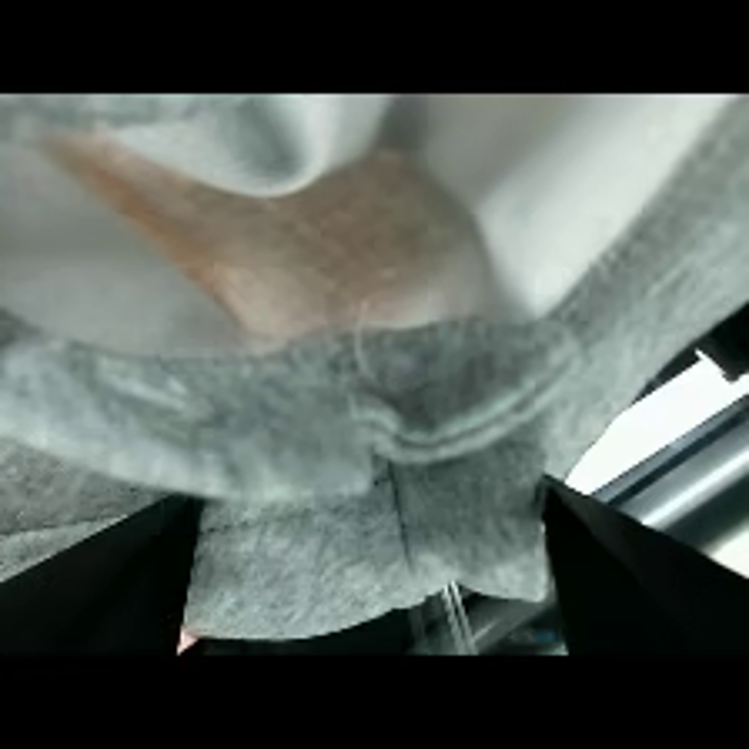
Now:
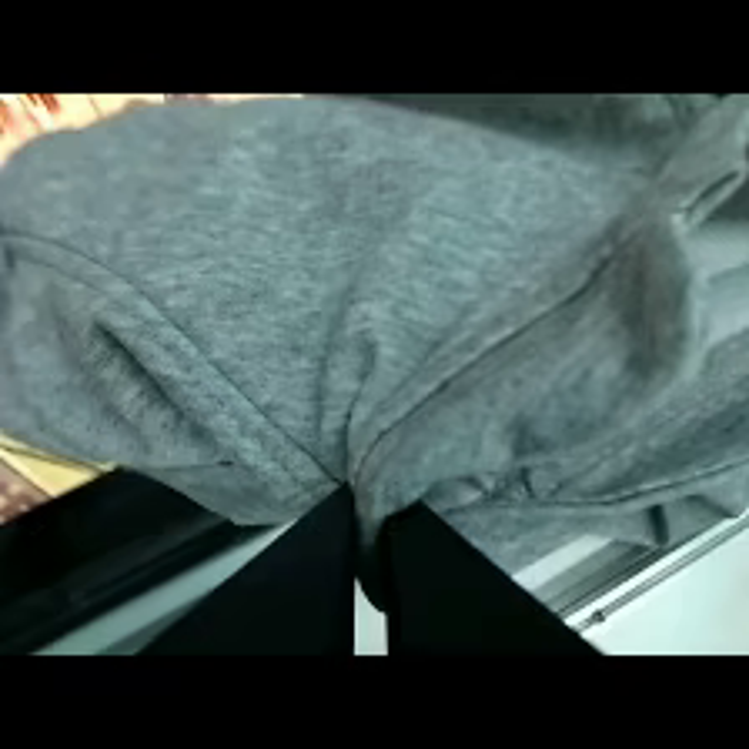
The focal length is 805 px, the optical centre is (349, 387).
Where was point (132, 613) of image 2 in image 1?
out of view
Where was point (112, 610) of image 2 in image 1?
out of view
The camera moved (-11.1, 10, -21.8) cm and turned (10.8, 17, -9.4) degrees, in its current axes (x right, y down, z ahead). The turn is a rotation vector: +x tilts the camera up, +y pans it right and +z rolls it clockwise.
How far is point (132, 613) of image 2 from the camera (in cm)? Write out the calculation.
Match in image 1: out of view, so can't triangulate
Estimated depth ≈ 36.4 cm
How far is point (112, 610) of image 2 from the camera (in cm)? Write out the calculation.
Match in image 1: out of view, so can't triangulate
Estimated depth ≈ 36.2 cm
